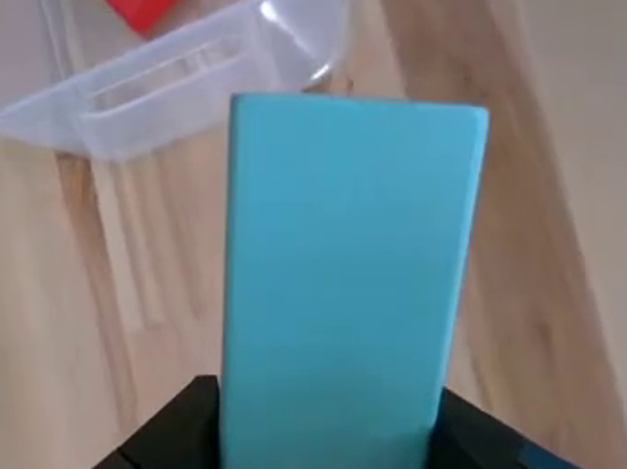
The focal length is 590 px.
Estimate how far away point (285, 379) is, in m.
0.081
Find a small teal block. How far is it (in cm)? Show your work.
Location: (352, 169)
Edges: (226, 309), (454, 318)
Apparent span = √((454 − 226)² + (318 − 309)²) = 228 px
Physical span ≈ 3.0 cm
Distance = focal length × physical span ÷ apparent span = 590 × 3.0 ÷ 228 = 7.8 cm
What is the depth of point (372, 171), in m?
0.073
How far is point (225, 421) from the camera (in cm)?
8.3
